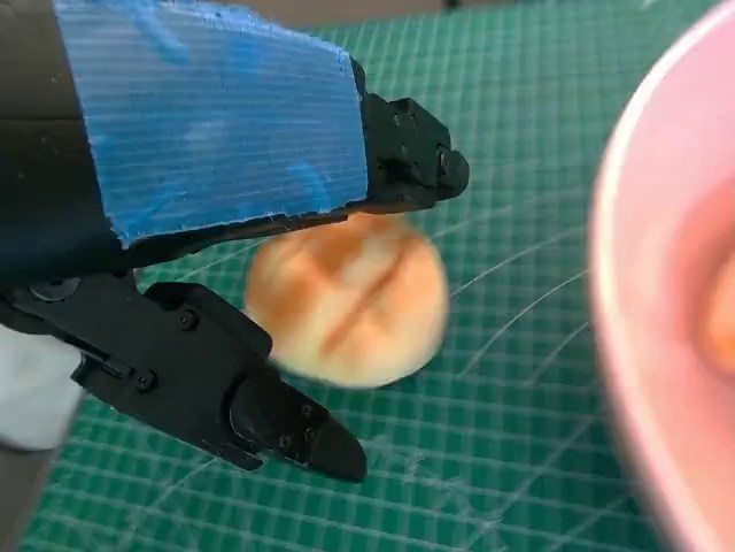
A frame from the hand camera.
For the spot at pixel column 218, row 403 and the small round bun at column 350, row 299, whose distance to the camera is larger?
The small round bun at column 350, row 299, it's more distant.
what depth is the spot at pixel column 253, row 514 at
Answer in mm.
I'd estimate 172 mm.
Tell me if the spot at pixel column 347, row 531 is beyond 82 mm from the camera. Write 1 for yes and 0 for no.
1
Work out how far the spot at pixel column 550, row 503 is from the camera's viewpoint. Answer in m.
The spot at pixel column 550, row 503 sits about 0.150 m away.
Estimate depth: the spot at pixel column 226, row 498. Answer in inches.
It's roughly 7.0 in from the lens.
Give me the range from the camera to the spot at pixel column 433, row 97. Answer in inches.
9.9 in from the camera.
